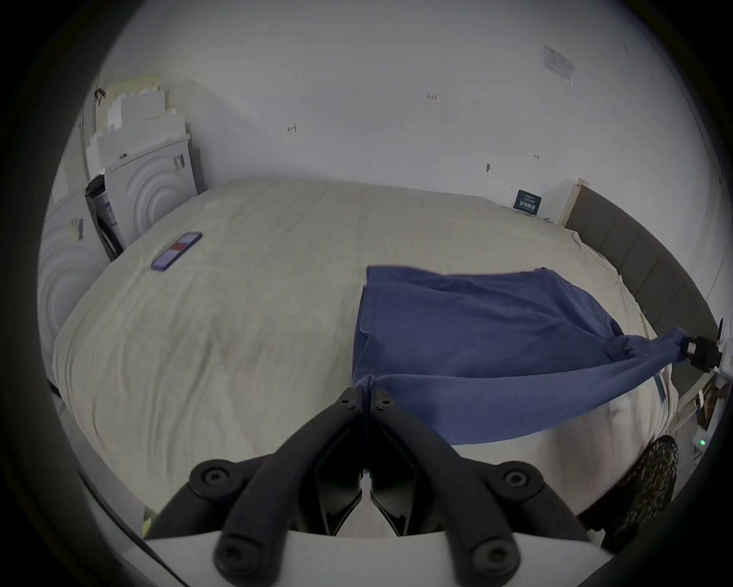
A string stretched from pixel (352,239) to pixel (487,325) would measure 13.4 inches.
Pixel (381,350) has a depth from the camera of 10.8 inches.
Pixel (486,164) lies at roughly 33.6 inches from the camera.
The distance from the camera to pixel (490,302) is 13.8 inches.
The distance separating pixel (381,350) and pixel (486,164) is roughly 43.0 inches.
